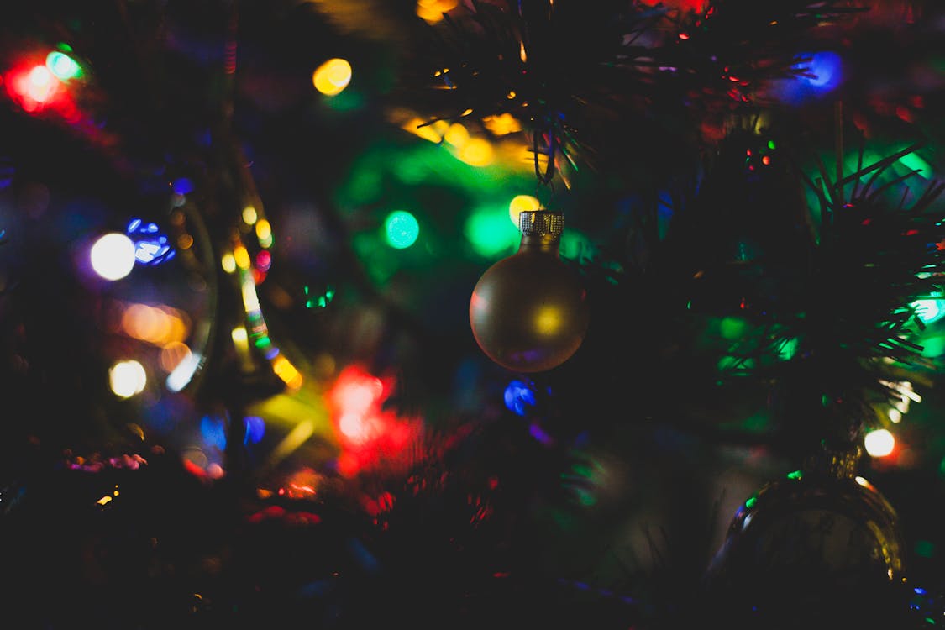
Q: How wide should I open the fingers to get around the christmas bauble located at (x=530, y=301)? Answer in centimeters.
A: 3.7
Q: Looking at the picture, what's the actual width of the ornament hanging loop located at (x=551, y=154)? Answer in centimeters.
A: 0.7
